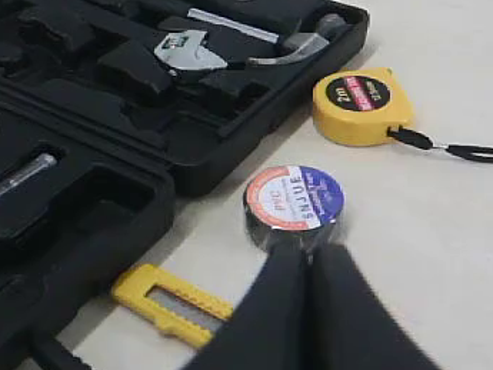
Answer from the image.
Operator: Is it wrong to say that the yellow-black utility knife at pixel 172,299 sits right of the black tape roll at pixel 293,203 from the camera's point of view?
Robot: yes
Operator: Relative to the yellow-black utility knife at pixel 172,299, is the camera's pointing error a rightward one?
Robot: yes
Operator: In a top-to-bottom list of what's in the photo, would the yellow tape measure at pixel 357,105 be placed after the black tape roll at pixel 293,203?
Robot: no
